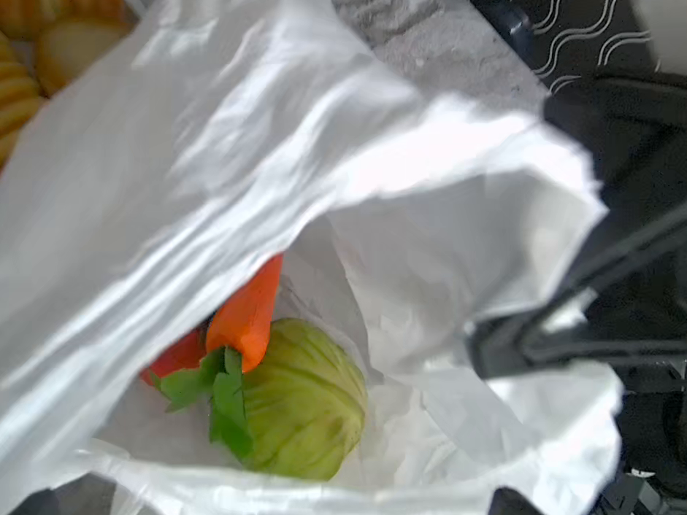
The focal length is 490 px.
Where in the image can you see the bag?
(271, 134)

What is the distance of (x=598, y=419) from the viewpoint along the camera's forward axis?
16.2cm

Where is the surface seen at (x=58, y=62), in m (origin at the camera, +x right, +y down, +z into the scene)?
(-0.208, -0.133, 0.326)

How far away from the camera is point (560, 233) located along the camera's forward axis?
13.7 centimetres

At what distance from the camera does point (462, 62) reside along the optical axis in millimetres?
573

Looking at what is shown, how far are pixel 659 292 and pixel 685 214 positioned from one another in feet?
0.108

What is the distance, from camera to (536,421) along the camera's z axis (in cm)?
16.5

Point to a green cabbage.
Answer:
(301,398)

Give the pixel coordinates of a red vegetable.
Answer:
(177, 353)

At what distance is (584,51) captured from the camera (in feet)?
2.043

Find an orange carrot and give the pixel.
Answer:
(247, 309)

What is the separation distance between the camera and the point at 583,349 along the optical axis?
0.156 metres

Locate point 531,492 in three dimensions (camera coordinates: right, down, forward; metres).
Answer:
(0.058, 0.070, 0.169)

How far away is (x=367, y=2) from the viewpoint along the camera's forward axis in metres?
0.539

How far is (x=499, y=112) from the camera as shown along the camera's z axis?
11.9cm

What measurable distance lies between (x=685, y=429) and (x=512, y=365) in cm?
33.1
